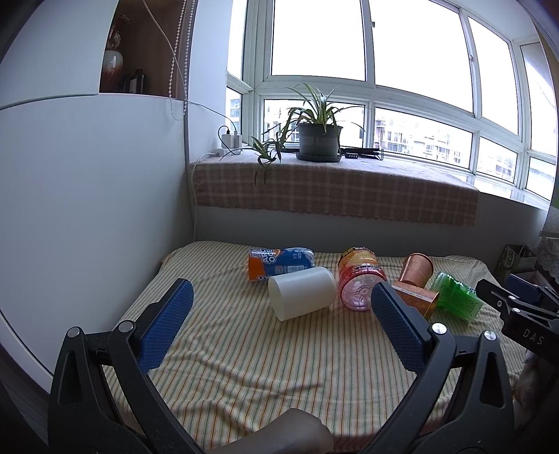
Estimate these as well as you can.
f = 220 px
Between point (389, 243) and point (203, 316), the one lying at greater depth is point (389, 243).
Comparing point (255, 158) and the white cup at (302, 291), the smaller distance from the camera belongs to the white cup at (302, 291).
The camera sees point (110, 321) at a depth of 30.5 cm.
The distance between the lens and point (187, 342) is 26.4 cm.
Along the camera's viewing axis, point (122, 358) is 4.6 cm out.
